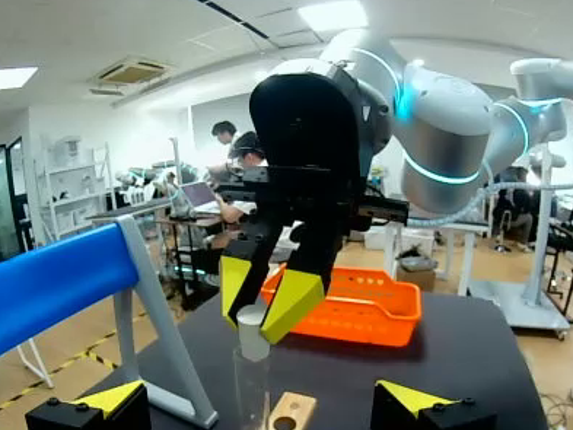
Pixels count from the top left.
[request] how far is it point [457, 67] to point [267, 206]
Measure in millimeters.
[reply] 4889 mm
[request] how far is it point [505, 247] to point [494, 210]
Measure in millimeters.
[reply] 601 mm
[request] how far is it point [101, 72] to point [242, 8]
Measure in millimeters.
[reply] 2137 mm
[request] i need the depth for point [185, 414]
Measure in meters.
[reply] 0.324 m
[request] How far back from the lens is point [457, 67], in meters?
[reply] 3.718 m
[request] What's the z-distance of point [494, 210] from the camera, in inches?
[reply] 154.8 in
